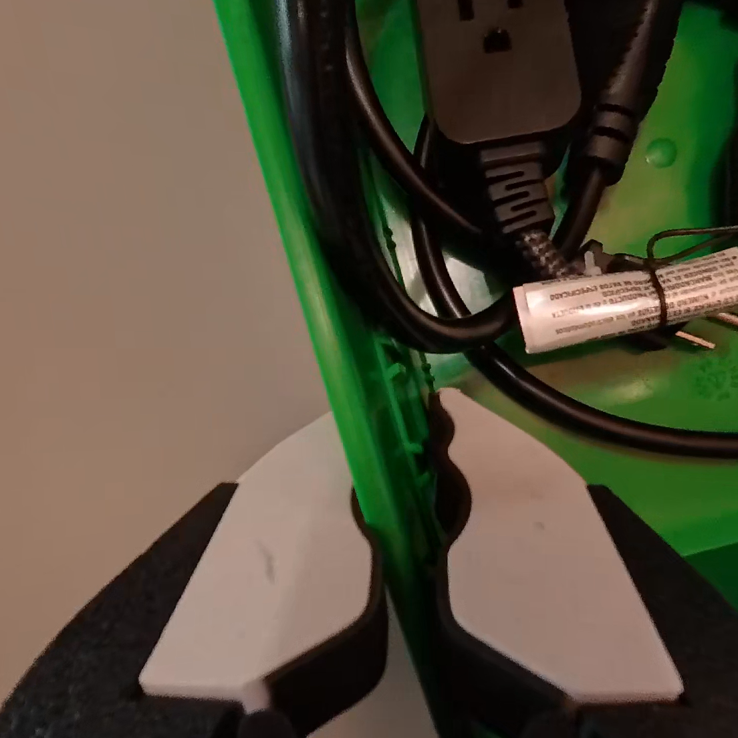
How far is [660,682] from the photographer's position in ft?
0.19

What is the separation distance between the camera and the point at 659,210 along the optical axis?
178 millimetres

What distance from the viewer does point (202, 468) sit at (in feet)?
0.63

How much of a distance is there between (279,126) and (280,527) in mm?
63

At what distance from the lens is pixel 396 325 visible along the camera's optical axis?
0.11 metres

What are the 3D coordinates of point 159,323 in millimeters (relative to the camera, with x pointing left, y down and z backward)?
(72, -14, -199)

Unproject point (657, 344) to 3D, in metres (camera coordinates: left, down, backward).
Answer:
(-0.091, -0.007, -0.164)

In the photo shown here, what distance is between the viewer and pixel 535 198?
5.72 inches

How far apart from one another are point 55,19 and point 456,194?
0.502 ft

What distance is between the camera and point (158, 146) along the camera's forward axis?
0.668ft

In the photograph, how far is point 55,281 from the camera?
205 mm

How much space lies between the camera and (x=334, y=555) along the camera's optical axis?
78mm

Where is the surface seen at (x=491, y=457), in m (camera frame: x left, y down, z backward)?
(-0.023, 0.017, -0.098)

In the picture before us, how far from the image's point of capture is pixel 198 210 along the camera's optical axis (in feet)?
0.66
